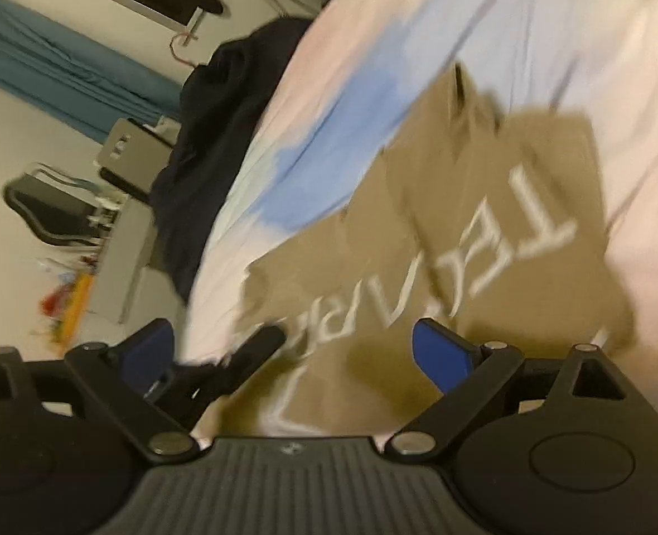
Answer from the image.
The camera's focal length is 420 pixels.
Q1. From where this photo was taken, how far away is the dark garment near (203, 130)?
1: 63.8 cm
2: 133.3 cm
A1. 1

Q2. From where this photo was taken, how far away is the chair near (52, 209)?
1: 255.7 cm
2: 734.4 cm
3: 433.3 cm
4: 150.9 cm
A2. 4

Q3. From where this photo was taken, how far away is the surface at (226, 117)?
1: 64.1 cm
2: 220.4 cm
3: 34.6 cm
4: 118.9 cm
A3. 1

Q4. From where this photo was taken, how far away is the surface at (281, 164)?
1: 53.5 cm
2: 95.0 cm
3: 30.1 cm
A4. 1

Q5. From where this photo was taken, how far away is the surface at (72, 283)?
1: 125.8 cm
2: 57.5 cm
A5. 1

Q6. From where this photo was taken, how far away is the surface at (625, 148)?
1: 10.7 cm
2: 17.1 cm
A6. 2

